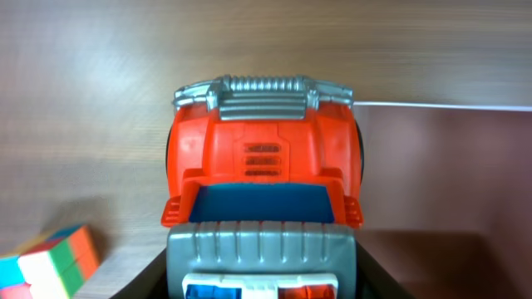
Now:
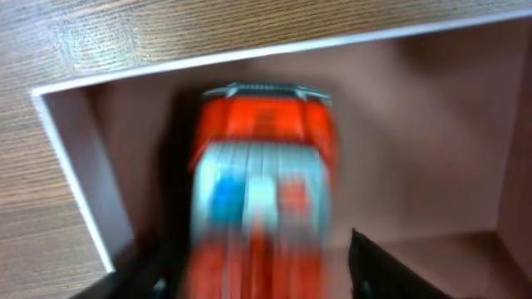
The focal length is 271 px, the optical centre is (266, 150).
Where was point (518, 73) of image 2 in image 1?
[503, 130]
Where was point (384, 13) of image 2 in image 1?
[438, 84]
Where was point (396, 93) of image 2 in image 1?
[438, 128]
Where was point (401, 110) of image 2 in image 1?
[440, 139]
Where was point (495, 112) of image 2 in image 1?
[490, 150]
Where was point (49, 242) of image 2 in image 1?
hidden
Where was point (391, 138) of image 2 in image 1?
[431, 154]
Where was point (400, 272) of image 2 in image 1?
on the gripper
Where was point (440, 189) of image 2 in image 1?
[455, 193]
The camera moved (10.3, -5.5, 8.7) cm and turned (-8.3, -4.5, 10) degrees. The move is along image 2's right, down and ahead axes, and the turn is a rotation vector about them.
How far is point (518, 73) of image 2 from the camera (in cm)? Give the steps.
In image 1: (503, 130)
Lens distortion: small
Corrected for the turn = (503, 130) rotated by (8.3, 4.5, -10) degrees = (541, 39)
Disparity in y = 39 − 73 = -34 px
Pixels from centre = 39 − 150 = -111 px
Depth = (focal length × move down − pixels from centre × move ahead) / disparity = (271 × (-5.5) − (-111) × 8.7) / (-34) = (-1490.5 − (-965.7)) / (-34) = -524.8 / (-34) = 15.4 cm
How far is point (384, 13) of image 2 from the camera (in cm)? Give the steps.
In image 1: (438, 84)
Lens distortion: small
Corrected for the turn = (438, 84) rotated by (8.3, 4.5, -10) degrees = (461, 1)
Disparity in x = 461 − 384 = 77 px
Pixels from centre = 461 − 266 = 195 px
Depth = (focal length × move right − pixels from centre × move ahead) / disparity = (271 × 10.3 − 195 × 8.7) / 77 = (2791.3 − 1696.5) / 77 = 1094.8 / 77 = 14.2 cm
